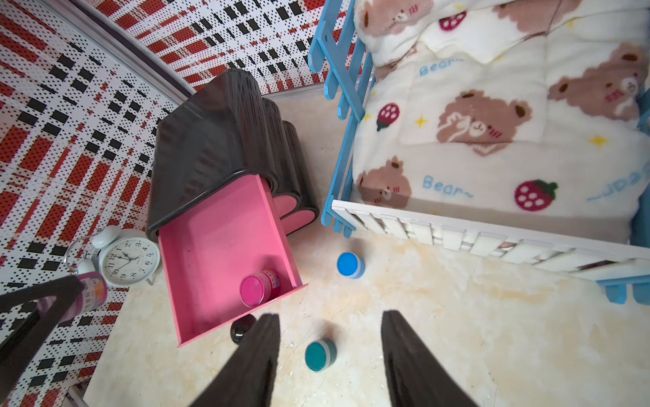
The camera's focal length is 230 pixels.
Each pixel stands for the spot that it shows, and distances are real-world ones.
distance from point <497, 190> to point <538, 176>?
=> 3.5 centimeters.
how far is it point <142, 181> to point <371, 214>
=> 69.4 centimeters.
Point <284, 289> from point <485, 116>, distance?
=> 28.8 centimeters.
